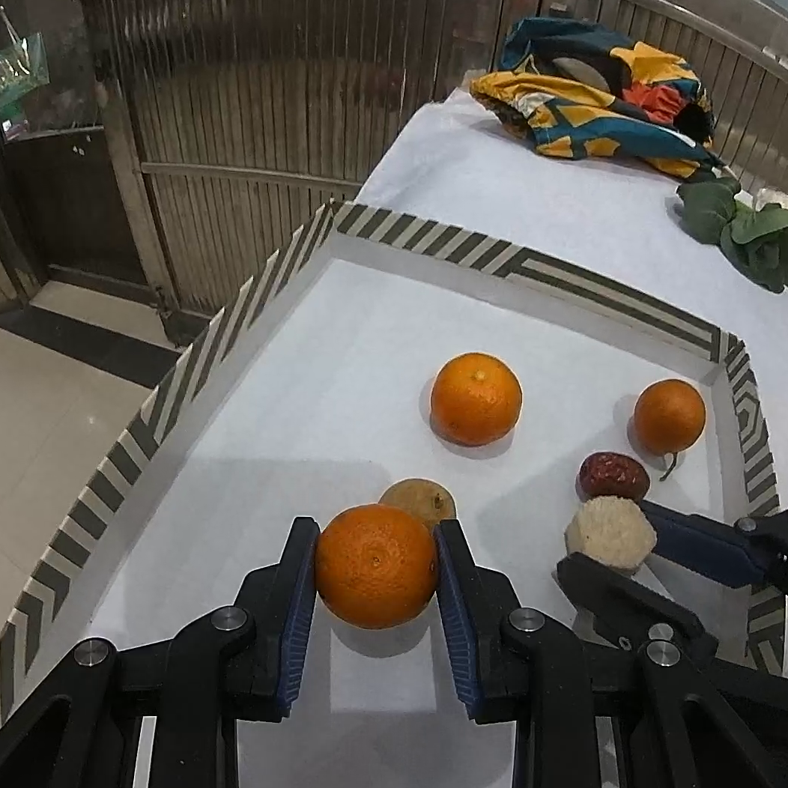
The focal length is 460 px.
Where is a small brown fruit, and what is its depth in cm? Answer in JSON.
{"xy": [423, 498], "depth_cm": 13.6}
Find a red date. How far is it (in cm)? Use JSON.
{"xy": [606, 474], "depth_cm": 15.2}
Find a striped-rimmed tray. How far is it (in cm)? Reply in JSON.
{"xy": [635, 322], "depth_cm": 19.6}
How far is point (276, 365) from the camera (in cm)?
19.2
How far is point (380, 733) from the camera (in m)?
0.115
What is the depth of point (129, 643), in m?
0.123
